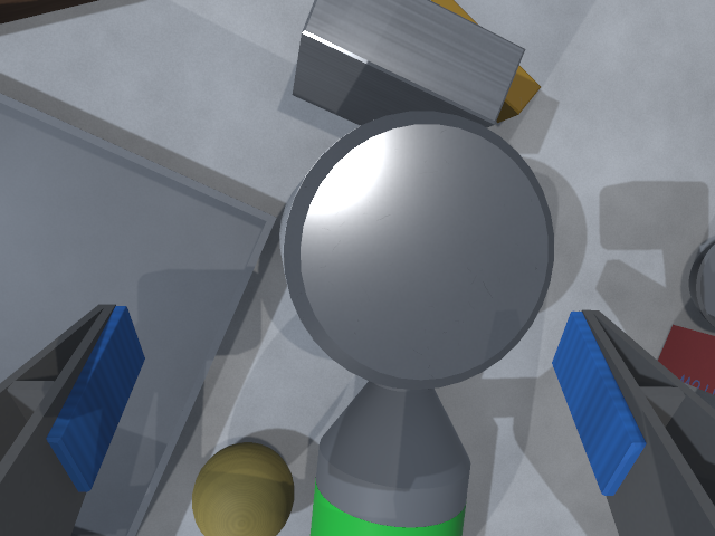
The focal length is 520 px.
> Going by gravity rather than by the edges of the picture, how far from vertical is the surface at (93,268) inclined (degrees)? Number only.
90
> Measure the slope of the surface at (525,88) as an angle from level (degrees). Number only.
0
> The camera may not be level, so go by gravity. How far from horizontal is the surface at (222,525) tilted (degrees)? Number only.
20
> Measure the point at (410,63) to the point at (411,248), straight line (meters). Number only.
0.061
